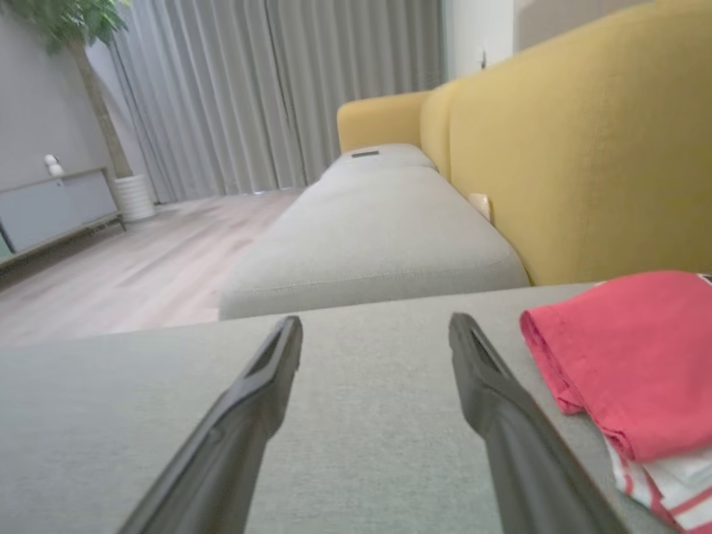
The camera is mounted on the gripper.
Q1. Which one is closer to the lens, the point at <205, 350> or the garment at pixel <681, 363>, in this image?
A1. the garment at pixel <681, 363>

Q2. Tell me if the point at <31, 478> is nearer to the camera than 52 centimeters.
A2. yes

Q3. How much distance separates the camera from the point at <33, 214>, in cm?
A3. 218.6 centimeters

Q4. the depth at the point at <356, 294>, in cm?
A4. 60.9 centimeters

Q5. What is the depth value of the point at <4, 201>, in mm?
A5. 2014 millimeters

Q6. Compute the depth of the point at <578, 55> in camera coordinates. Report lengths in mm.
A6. 500 millimeters

